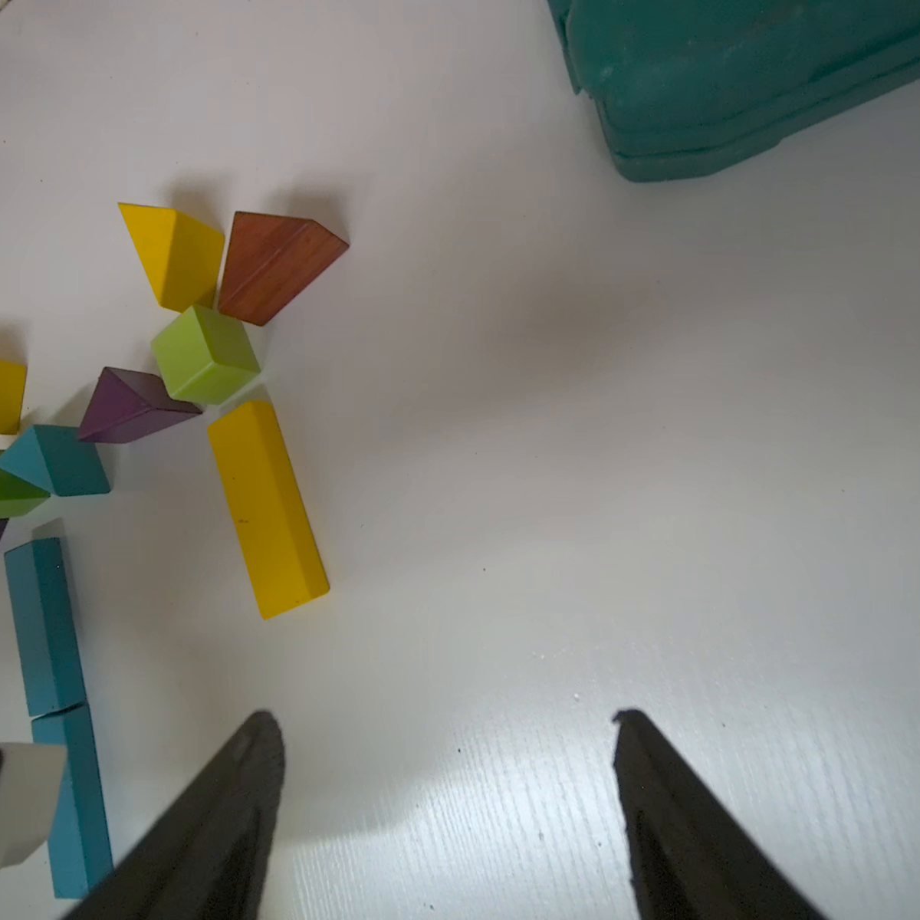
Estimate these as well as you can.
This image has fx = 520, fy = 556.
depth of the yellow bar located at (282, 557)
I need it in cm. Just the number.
23.1
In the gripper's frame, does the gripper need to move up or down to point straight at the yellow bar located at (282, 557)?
down
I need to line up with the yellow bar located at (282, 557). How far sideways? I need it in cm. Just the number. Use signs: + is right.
-7.1
